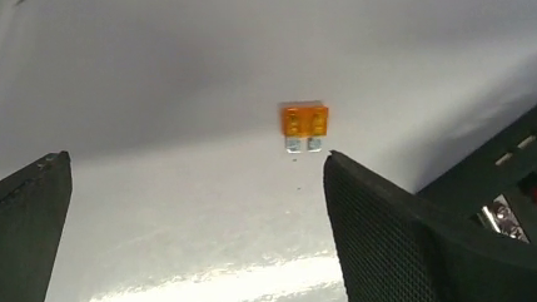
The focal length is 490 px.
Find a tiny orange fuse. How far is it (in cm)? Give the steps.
Pixel: (303, 119)
Opposite edges: (304, 102), (304, 151)
Size in pixels = 151 - 102 = 49 px
Real size ≈ 2.0 cm
Distance = focal length · real size / size in pixels = 490 · 2.0 / 49 = 20.0 cm
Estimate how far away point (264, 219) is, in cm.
20.3
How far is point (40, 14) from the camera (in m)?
0.18
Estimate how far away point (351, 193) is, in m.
0.12
